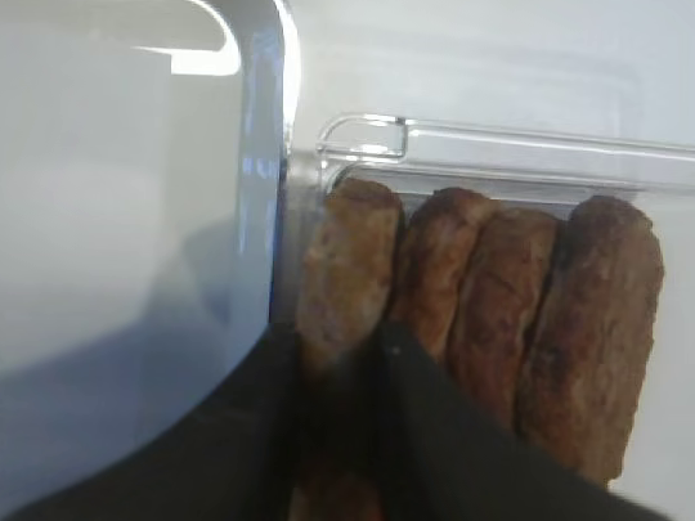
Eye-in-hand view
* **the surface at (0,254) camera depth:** 17.1 centimeters.
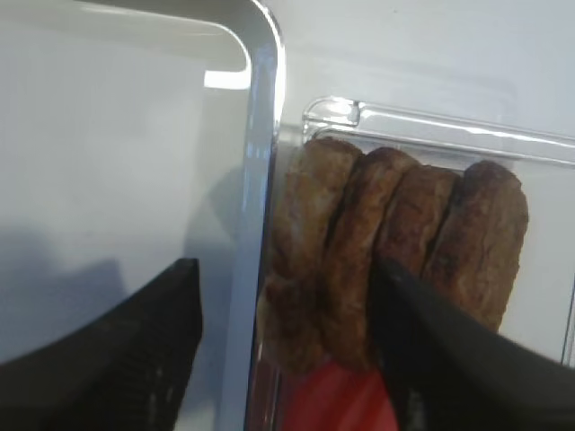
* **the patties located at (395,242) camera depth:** 15.1 centimeters.
